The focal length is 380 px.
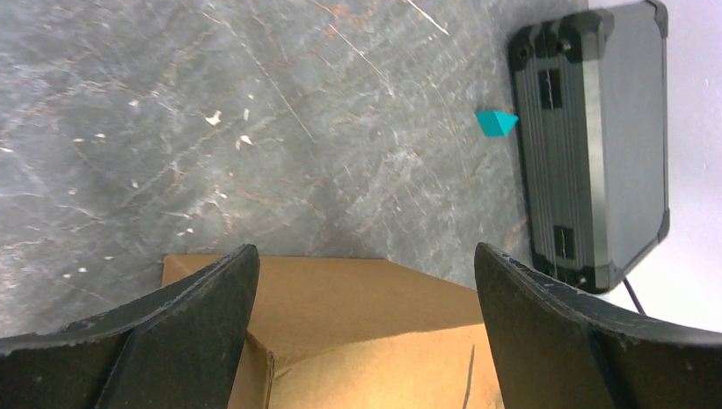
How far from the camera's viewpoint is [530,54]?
41.8 cm

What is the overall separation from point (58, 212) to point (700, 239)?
837 millimetres

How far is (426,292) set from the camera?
0.24 m

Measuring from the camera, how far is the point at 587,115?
0.40 meters

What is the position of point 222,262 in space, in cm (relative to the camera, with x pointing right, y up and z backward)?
(-4.4, -1.8, -12.1)

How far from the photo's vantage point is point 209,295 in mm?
103

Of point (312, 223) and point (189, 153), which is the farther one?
point (312, 223)

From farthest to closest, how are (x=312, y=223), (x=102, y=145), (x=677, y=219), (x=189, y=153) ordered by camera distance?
(x=677, y=219) → (x=312, y=223) → (x=189, y=153) → (x=102, y=145)

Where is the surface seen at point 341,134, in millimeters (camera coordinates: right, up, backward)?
(-16, 59, -318)

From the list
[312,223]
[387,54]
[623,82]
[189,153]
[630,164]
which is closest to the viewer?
[189,153]

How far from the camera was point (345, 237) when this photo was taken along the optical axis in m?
0.33

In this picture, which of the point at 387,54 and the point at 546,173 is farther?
the point at 546,173

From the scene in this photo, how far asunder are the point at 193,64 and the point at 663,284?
83.6 centimetres

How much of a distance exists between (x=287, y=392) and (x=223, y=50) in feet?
0.72

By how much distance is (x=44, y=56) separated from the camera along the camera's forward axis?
20.2cm

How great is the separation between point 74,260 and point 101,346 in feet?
0.64

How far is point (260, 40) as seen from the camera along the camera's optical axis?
0.27 meters

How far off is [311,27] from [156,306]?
0.853ft

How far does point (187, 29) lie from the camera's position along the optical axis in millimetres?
241

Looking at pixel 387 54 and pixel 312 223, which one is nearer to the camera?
pixel 312 223

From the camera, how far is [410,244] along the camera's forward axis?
0.38 m

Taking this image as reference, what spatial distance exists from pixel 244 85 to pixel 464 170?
254 mm

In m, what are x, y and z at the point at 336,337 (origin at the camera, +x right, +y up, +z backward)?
(-0.010, -0.052, -0.149)
